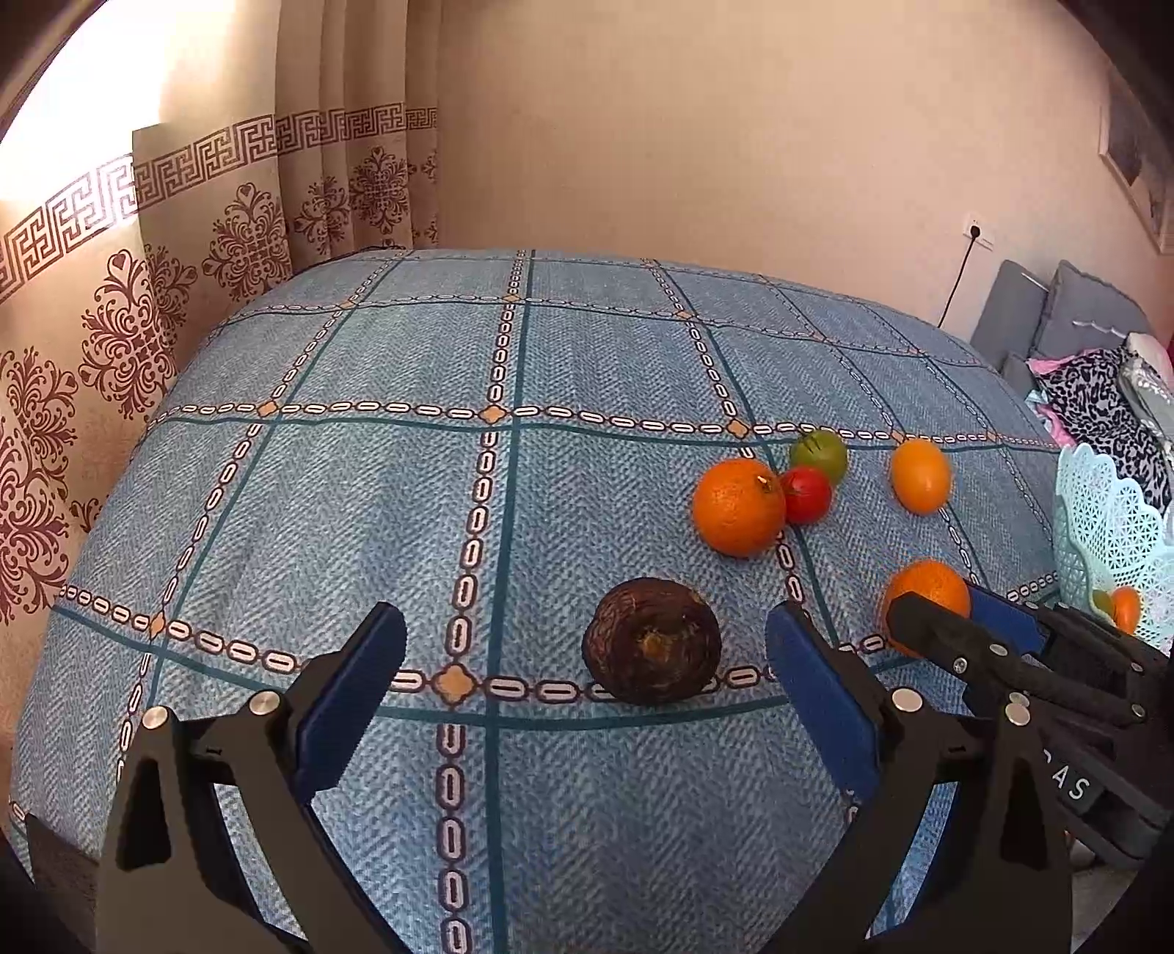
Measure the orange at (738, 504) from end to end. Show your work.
Actual size ≈ 3.8 cm
Opposite edges: (738, 458), (738, 556)
Size in pixels = 556 − 458 = 98 px
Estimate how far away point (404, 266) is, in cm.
35.8
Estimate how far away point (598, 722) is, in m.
0.123
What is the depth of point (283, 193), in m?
0.347
